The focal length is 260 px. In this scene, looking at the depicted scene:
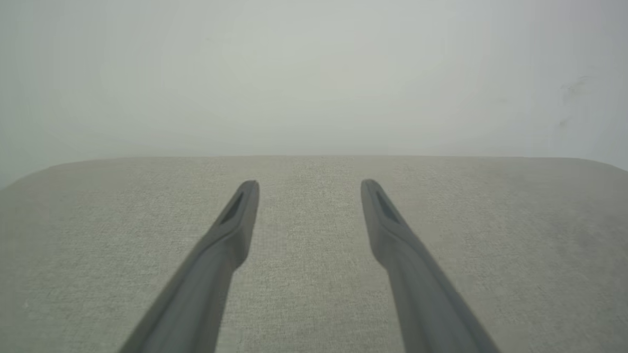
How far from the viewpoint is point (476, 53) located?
525 mm

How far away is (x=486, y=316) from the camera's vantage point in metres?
0.205

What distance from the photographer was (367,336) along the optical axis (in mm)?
191

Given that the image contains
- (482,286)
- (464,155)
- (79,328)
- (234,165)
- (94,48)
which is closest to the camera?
(79,328)

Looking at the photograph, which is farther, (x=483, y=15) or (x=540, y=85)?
(x=540, y=85)

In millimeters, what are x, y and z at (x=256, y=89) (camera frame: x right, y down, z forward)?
(-120, -179, 529)

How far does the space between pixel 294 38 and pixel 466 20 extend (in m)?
0.344

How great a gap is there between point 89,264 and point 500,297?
1.204 ft

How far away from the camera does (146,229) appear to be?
27.3 cm

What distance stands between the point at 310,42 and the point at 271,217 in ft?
1.196

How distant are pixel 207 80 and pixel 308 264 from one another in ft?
1.437

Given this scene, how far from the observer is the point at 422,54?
51.8 cm

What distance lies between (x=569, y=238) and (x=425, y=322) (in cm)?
34.6

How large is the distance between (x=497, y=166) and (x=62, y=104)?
847 millimetres

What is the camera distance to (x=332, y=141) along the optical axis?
1.990 feet

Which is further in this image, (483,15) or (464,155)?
(464,155)

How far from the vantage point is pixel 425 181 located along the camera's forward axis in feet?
1.221

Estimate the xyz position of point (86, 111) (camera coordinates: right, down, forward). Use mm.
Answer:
(-476, -135, 526)

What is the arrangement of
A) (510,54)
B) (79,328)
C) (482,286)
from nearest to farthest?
(79,328) < (482,286) < (510,54)

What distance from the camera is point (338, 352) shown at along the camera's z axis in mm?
182

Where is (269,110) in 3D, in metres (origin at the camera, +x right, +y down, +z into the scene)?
(-0.097, -0.142, 0.555)

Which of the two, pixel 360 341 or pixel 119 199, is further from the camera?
pixel 119 199

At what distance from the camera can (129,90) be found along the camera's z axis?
512 millimetres
